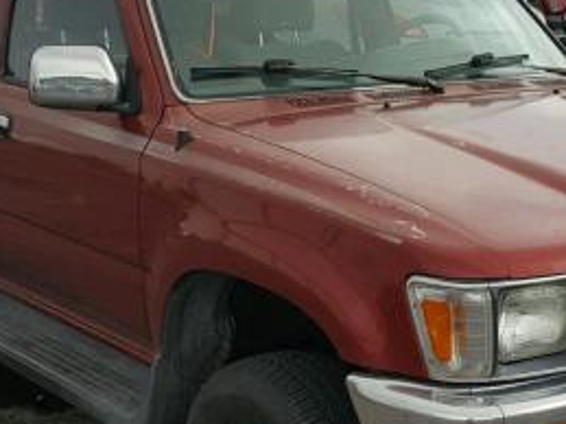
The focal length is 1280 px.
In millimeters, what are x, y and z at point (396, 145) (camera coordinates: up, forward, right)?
(167, 3191, 285)

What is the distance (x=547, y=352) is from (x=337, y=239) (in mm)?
513

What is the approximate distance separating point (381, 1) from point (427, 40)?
0.64ft

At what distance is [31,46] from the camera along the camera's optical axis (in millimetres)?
4235

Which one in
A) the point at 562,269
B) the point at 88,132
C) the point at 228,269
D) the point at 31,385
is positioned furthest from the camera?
the point at 31,385

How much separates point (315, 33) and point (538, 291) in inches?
60.2

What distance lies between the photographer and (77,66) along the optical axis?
3451 millimetres

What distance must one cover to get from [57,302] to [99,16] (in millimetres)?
916

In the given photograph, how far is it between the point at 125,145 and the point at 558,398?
1523 millimetres

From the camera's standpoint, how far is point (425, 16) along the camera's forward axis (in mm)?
4172

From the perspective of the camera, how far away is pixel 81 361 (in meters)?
3.93

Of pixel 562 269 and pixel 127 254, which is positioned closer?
pixel 562 269

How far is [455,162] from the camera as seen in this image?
3.05 m

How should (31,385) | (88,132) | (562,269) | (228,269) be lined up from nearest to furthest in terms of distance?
(562,269) < (228,269) < (88,132) < (31,385)

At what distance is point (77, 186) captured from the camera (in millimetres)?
3793

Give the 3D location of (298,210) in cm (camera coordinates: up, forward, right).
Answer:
(0, 290, 4)

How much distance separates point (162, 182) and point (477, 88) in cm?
110

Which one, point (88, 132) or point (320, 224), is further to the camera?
point (88, 132)

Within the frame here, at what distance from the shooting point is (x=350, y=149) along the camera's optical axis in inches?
124

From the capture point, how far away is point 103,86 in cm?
347

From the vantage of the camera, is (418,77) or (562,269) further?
(418,77)

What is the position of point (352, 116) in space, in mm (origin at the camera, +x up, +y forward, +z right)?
(259, 3488, 192)

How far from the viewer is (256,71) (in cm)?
369
